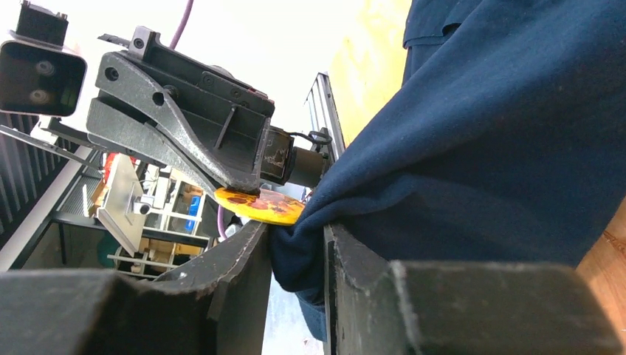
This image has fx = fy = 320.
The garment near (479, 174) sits 3.5 inches from the gripper's fingertips.
